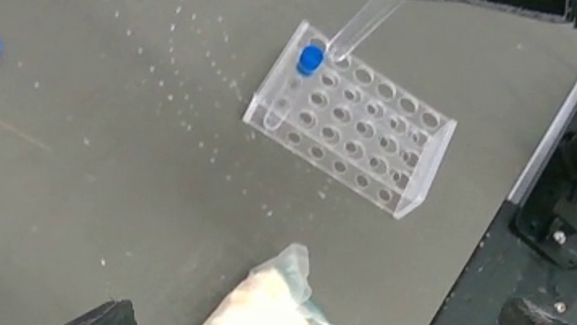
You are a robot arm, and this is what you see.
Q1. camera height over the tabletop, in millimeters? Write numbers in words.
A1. three hundred eighty-two millimetres

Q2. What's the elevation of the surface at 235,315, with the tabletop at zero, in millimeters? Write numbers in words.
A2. thirty-four millimetres

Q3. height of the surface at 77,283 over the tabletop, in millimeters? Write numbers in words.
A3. zero millimetres

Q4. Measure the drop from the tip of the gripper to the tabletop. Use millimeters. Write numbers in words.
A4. two hundred forty-four millimetres

